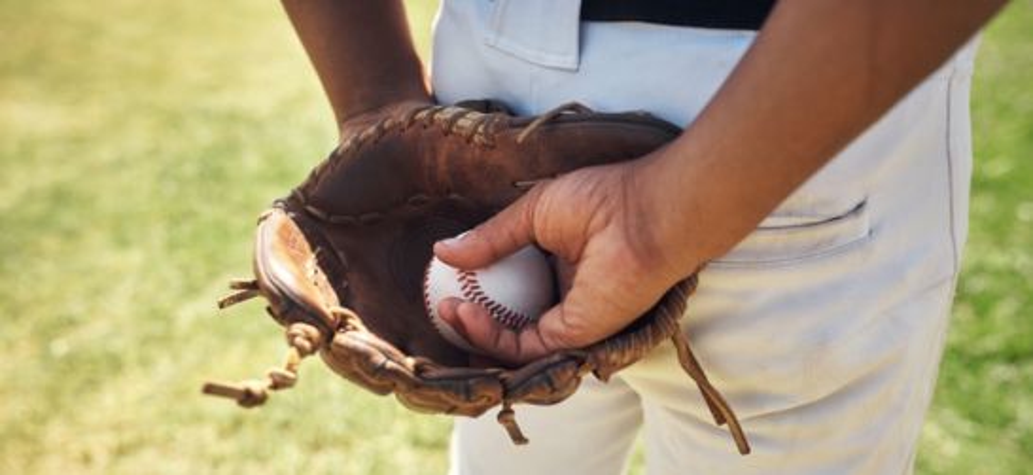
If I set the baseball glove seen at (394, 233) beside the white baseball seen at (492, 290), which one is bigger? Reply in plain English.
When the baseball glove seen at (394, 233) is compared to the white baseball seen at (492, 290), the one with the greater longest dimension is the baseball glove.
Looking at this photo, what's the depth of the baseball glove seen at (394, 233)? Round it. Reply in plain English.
Measured from the camera, the baseball glove seen at (394, 233) is 90 cm away.
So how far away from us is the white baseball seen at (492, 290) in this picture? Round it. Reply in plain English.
The estimated depth of the white baseball seen at (492, 290) from the camera is 85 cm.
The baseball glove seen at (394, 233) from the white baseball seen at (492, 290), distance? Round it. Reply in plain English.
The estimated distance from the white baseball seen at (492, 290) to the baseball glove seen at (394, 233) is 9 cm.
